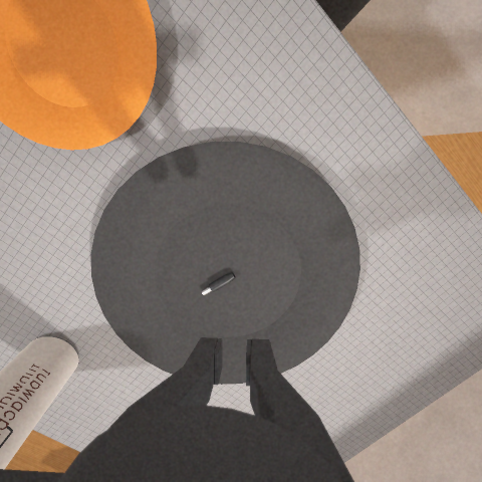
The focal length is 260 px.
Q1. Check whether the end effector's approach axis comes within 3 cm of the plate seen at (214,236). Return a boolean.
A1. False

Q2. Relative to the gripper, where exactly is the plate seen at (55,64): left/right, above/below, ahead/behind? Give it in cm. Use signs: + is right and down and forward.
A2. -13.7, -18.0, +7.0

Q3. Is point (261,284) leftward or rightward of the gripper?
A3. right

Q4. Is the gripper currently to the right of the can seen at (2,411), so that it must move left? Return a boolean.
A4. True

Q5. Camera view: the plug seen at (219,283) left or right of the gripper?
A5. left

Q6. Ignoring left-right and up-down, how far ahead of the fingers along the approach axis is the plug seen at (219,283)? Give it in cm.
A6. 11.5

